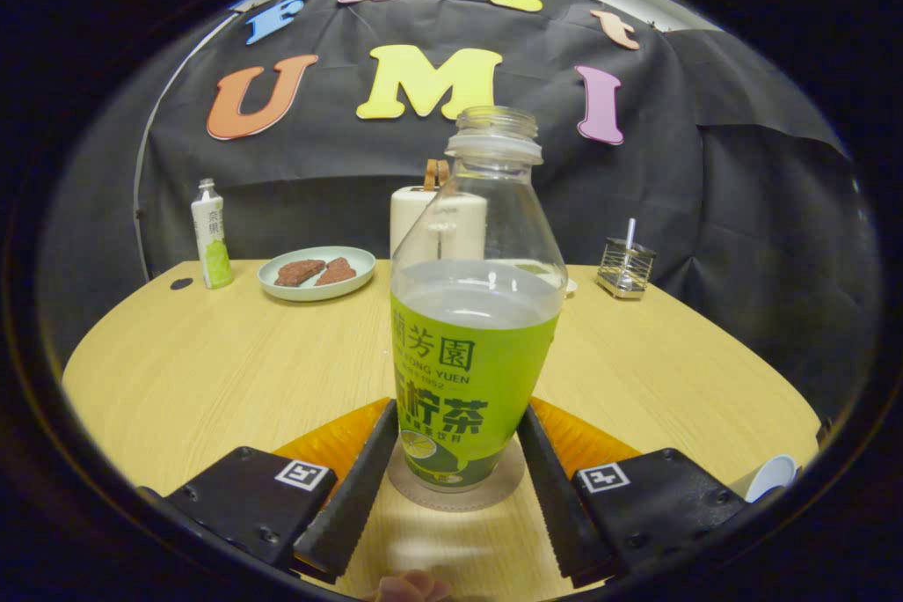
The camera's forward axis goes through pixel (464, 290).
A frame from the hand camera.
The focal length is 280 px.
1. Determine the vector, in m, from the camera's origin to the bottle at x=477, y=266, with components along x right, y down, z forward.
[0.004, -0.009, 0.085]
